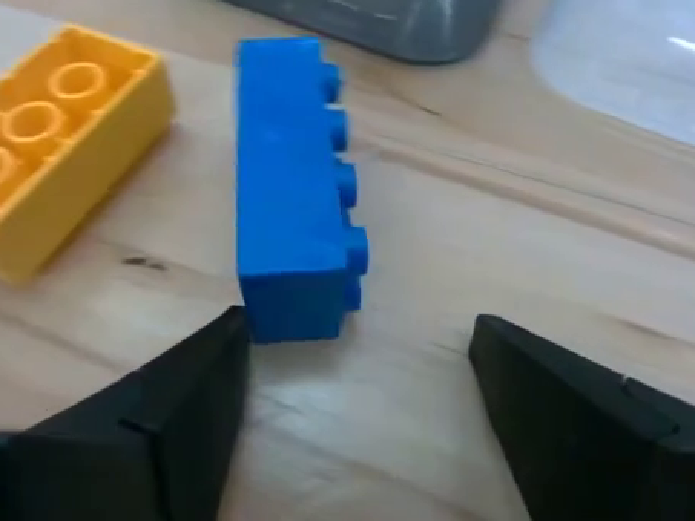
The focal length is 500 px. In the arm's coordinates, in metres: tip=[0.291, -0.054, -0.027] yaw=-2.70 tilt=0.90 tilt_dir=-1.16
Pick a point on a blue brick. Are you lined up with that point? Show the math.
Blue brick: at (303, 247)
Spot straight below the gripper: (367, 333)
Gap right in the picture ~ -0.014 m
Gap up in the picture ~ 0.000 m
Picture right, in the arm's axes = (cos(yaw), sin(yaw)) = (cos(-2.70), sin(-2.70)) = (-0.904, -0.427)
Picture up, in the arm's axes = (-sin(yaw), cos(yaw)) = (0.427, -0.904)
Move = gap right * picture right + gap up * picture up = -0.014 * (-0.904, -0.427) + 0.000 * (0.427, -0.904) = (0.013, 0.006) m
Goal = tip + move = (0.291, -0.054) + (0.013, 0.006) = (0.304, -0.048) m
Length of the move = sqrt(0.013**2 + 0.006**2) = 0.014 m
Lined up (within 0.02 m)? 0.014 < 0.02, so yes
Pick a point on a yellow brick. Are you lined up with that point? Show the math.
Yellow brick: at (13, 169)
Spot straight below the gripper: (367, 333)
Gap right in the picture ~ -0.068 m
Gap up in the picture ~ 0.019 m
Picture right, in the arm's axes = (cos(yaw), sin(yaw)) = (cos(-2.70), sin(-2.70)) = (-0.904, -0.427)
Picture up, in the arm's axes = (-sin(yaw), cos(yaw)) = (0.427, -0.904)
Move = gap right * picture right + gap up * picture up = -0.068 * (-0.904, -0.427) + 0.019 * (0.427, -0.904) = (0.070, 0.012) m
Goal = tip + move = (0.291, -0.054) + (0.070, 0.012) = (0.361, -0.042) m
Length of the move = sqrt(0.070**2 + 0.012**2) = 0.071 m
Lined up (within 0.02 m)? 0.071 >= 0.02, so no
